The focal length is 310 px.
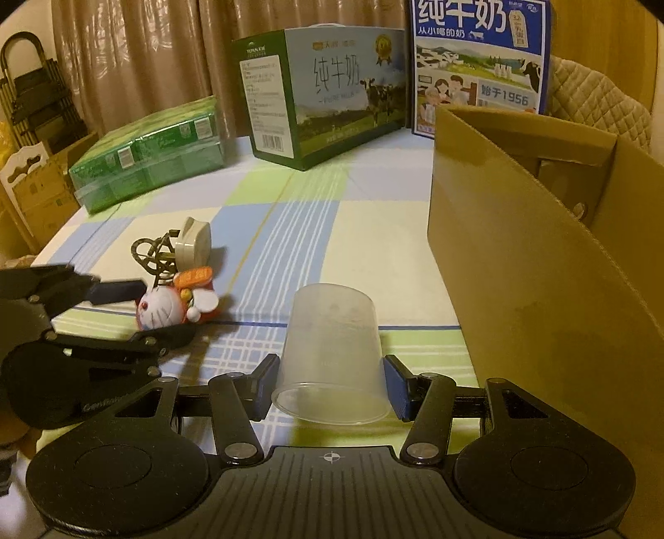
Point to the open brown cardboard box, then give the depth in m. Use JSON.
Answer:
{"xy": [539, 270], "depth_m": 0.099}

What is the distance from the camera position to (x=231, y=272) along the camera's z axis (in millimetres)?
271

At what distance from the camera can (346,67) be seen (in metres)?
0.361

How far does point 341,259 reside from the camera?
0.891 ft

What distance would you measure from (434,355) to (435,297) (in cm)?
5.3

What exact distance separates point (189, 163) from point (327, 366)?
1.425 ft

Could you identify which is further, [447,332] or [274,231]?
[274,231]

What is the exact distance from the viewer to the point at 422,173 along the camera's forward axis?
38.2cm

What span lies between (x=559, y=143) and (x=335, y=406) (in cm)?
27.1

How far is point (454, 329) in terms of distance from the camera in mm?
208

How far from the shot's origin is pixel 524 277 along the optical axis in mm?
112

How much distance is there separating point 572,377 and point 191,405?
124 mm

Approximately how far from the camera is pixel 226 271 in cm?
27.3

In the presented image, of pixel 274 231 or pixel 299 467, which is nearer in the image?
pixel 299 467

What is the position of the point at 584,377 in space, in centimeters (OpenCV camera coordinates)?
(8.0, 2.9, 7.1)

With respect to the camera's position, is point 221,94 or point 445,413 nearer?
point 445,413

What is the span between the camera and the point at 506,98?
0.338 metres

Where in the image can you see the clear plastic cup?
[332, 353]

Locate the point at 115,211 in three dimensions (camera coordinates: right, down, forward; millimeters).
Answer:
(-347, -122, 402)
